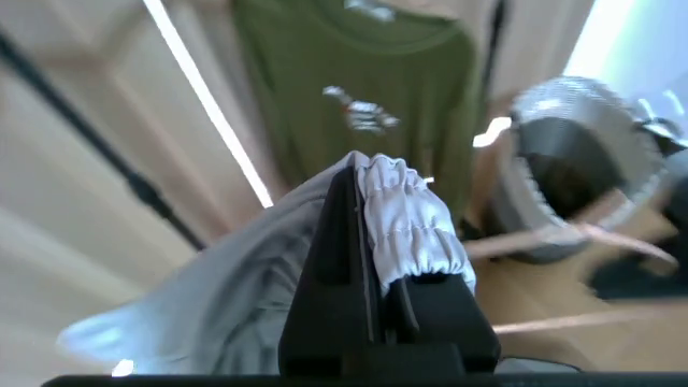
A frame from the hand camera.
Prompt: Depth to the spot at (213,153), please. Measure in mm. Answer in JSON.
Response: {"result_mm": 778}

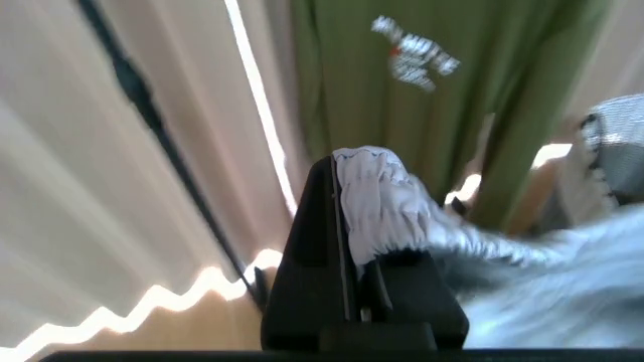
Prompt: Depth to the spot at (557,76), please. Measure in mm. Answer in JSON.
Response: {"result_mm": 363}

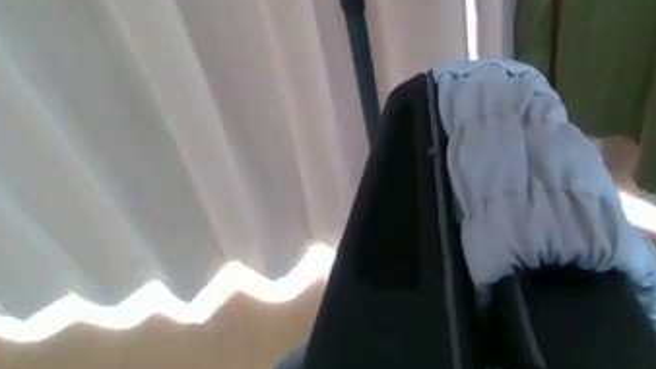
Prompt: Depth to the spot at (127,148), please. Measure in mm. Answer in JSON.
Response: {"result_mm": 1061}

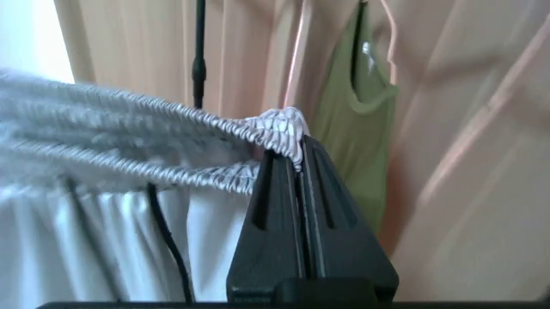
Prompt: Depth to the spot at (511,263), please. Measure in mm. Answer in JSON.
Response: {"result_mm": 616}

